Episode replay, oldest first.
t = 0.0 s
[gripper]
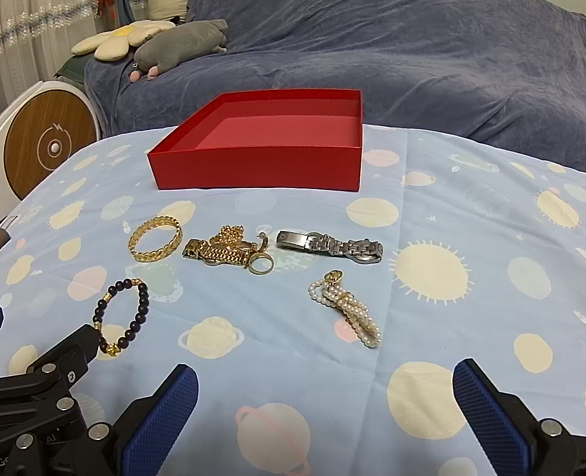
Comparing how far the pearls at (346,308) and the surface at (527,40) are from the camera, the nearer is the pearls at (346,308).
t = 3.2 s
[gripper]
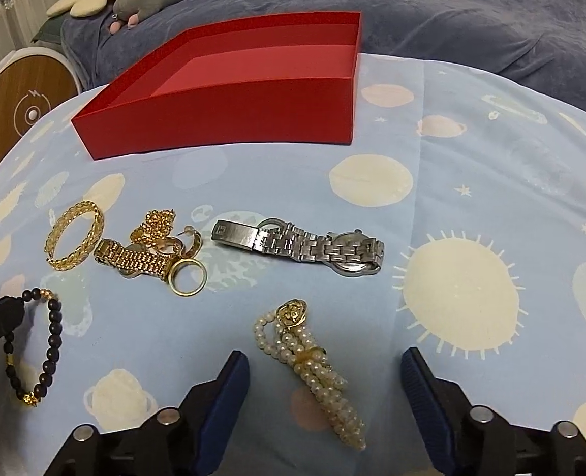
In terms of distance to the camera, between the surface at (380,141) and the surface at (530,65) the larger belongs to the surface at (530,65).
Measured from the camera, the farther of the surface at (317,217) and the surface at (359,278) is the surface at (317,217).
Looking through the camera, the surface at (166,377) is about 12.3 cm away.
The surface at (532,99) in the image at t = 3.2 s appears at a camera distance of 23.7 cm.
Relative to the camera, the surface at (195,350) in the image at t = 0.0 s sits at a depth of 19.3 cm.
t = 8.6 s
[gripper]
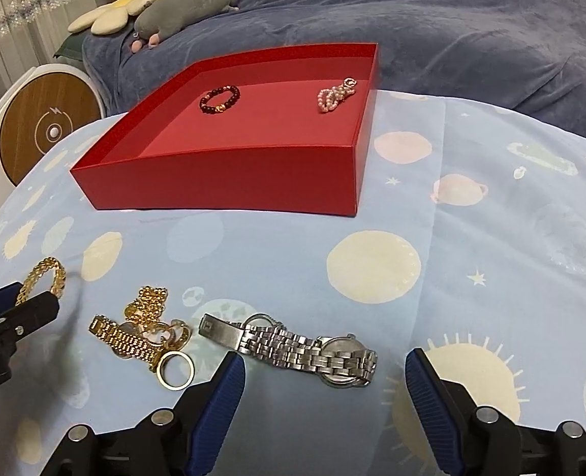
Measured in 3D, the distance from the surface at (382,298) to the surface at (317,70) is 30.2 cm.
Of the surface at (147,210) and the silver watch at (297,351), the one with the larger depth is the surface at (147,210).
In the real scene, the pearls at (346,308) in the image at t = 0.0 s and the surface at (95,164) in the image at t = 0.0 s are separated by 51.5 cm, point to point.
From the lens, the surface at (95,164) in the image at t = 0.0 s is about 47.4 cm away.
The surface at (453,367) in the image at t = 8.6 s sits 11.8 cm from the camera.
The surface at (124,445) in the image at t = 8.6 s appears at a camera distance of 6.4 cm.
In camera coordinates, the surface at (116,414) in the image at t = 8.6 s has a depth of 12.9 cm.
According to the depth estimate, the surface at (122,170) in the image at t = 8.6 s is 20.4 cm from the camera.
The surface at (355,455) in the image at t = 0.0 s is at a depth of 13.4 cm.
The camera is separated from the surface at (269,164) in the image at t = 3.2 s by 20.1 cm.
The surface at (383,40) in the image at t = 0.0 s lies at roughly 100.4 cm from the camera.
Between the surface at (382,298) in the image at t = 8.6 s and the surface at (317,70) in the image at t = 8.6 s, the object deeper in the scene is the surface at (317,70) in the image at t = 8.6 s.
